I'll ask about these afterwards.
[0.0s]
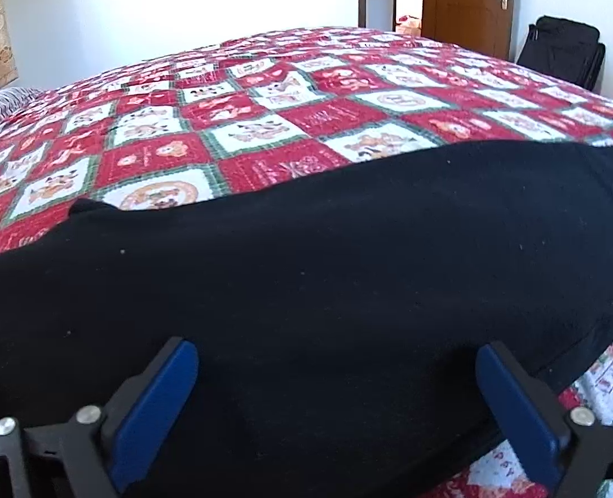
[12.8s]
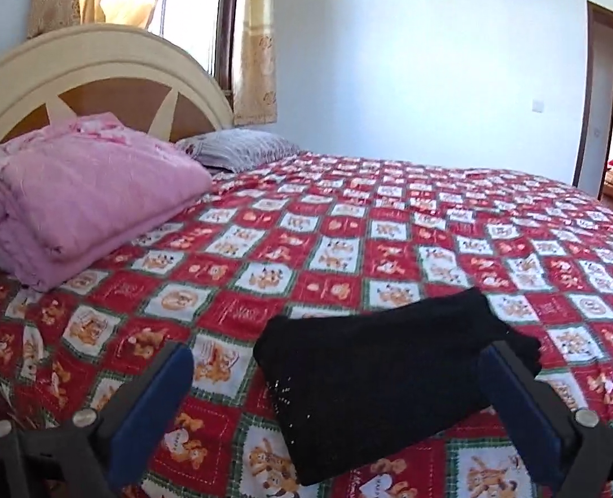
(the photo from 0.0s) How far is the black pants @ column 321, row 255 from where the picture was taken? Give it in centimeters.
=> approximately 13.5 cm
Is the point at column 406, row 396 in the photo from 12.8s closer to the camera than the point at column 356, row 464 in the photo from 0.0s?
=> no
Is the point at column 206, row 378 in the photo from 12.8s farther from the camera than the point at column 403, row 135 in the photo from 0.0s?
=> yes
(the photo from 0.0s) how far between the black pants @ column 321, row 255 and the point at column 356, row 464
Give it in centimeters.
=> approximately 7.8 cm
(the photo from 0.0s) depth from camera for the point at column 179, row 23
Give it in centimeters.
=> approximately 177.5 cm
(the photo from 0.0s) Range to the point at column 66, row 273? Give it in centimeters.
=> approximately 12.5 cm
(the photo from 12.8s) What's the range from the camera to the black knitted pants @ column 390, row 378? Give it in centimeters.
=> approximately 31.5 cm
